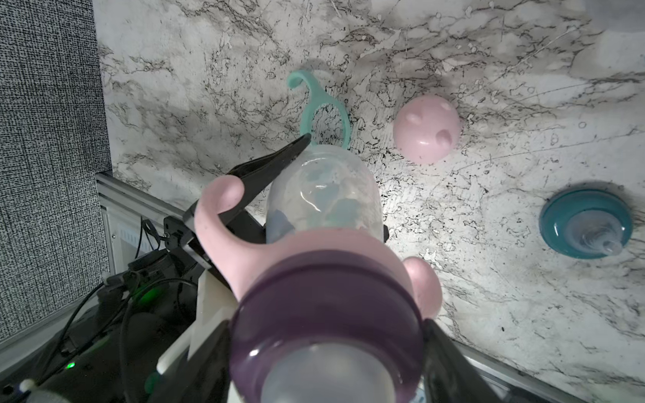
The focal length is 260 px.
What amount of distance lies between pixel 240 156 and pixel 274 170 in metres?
0.247

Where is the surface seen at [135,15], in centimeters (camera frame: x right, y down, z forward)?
(-29.0, -26.9, 39.3)

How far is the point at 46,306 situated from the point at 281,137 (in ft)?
2.169

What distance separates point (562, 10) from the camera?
0.213 m

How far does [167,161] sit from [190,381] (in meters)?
0.478

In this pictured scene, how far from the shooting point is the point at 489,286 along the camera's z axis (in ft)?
1.013

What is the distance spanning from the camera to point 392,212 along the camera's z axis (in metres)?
0.328

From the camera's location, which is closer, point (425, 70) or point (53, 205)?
point (425, 70)

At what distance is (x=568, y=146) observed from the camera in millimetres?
240

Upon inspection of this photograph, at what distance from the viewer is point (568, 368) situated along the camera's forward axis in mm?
302

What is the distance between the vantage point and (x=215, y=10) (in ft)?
1.110

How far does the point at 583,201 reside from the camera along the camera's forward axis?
23.5 cm

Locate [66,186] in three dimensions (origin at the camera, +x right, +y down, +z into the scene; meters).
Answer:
(-0.526, -0.029, 0.539)

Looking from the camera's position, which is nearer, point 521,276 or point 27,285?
point 521,276

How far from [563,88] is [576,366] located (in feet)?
0.953

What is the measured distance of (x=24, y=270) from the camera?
0.528m

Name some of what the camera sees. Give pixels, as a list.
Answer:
- pink handle ring [222, 206]
- purple collar [326, 305]
- held bottle [326, 194]
